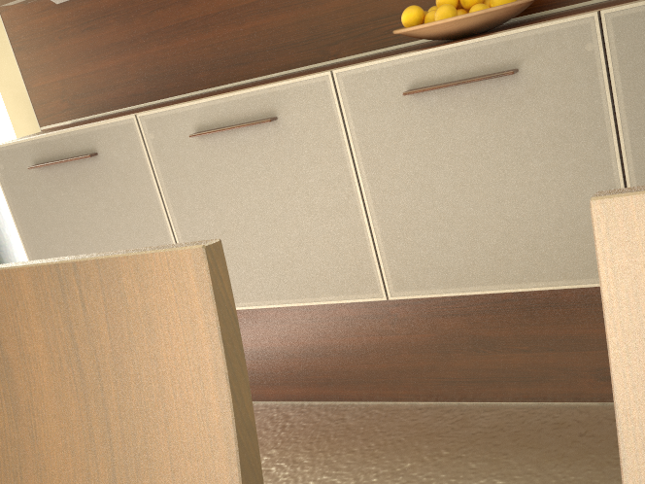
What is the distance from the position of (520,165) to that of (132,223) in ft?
3.78

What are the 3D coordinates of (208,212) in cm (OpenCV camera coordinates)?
(-30, -8, 232)

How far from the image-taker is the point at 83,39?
2799 mm

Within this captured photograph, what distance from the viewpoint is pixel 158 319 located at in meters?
0.54

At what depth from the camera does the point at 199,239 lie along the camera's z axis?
2.37 m

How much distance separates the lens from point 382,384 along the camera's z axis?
2.65 metres

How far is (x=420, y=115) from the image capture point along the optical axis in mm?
1919

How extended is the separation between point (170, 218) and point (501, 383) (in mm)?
1041

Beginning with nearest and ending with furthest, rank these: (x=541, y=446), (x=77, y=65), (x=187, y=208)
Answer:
(x=541, y=446) → (x=187, y=208) → (x=77, y=65)

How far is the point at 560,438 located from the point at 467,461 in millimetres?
249

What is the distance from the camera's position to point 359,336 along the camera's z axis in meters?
2.64

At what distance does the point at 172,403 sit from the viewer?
0.54 meters

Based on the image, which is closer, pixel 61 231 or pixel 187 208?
pixel 187 208

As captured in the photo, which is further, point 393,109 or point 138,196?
point 138,196

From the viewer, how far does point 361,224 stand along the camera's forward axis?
209 centimetres

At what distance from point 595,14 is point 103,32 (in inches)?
64.1

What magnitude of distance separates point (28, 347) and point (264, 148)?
1.59 metres

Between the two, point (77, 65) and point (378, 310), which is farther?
point (77, 65)

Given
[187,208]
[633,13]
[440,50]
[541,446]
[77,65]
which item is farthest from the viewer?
[77,65]

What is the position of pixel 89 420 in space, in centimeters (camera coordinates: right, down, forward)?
(-16, 12, 58)

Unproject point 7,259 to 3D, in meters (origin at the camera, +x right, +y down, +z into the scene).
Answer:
(-1.28, 0.07, 3.60)

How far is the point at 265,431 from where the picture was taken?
270 cm

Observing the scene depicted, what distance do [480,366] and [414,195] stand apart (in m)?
0.70
